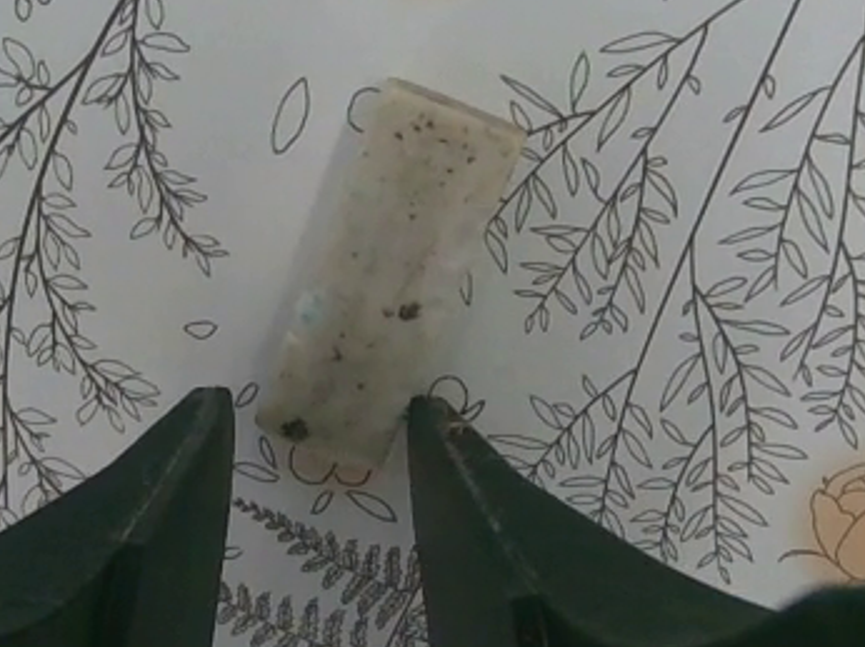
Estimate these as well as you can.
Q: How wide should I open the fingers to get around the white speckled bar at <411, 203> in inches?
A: 0.9 inches
